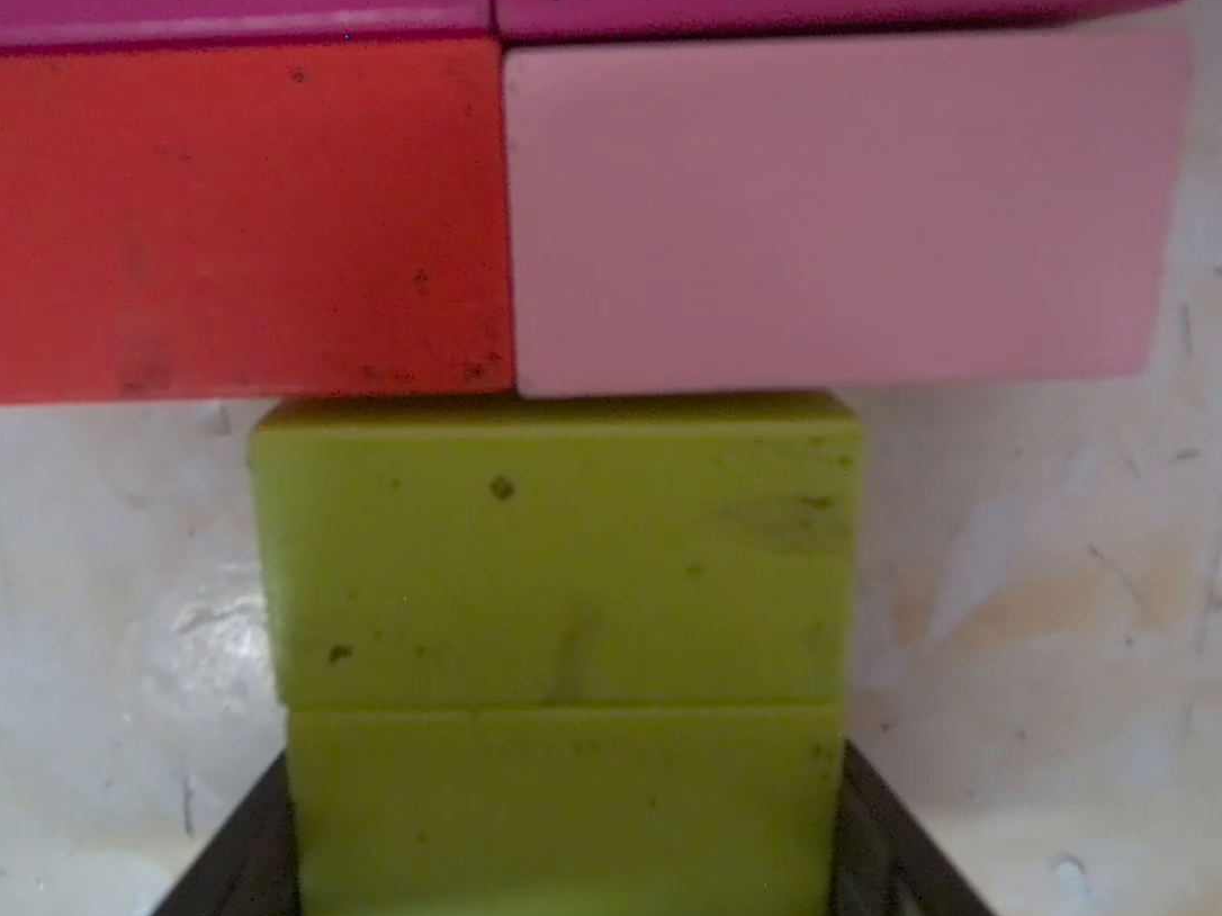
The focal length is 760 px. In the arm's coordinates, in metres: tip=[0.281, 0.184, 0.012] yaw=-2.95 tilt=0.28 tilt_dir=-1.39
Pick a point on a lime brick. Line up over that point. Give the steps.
Lime brick: at (504, 550)
Going straight down, the gripper lands at: (548, 800)
Error right in the picture ≈ -0.005 m
Error up in the picture ≈ 0.036 m
Picture right, in the arm's axes = (cos(yaw), sin(yaw)) = (cos(-2.95), sin(-2.95)) = (-0.982, -0.190)
Picture up, in the arm's axes = (-sin(yaw), cos(yaw)) = (0.190, -0.982)
Move = error right × picture right + error up × picture up = -0.005 × (-0.982, -0.190) + 0.036 × (0.190, -0.982) = (0.012, -0.034) m
Goal = tip + move = (0.281, 0.184) + (0.012, -0.034) = (0.293, 0.150) m
Length of the move = √(0.012² + (-0.034)²) = 0.036 m
Lined up already (within 0.02 m)? 0.036 ≥ 0.02, so no
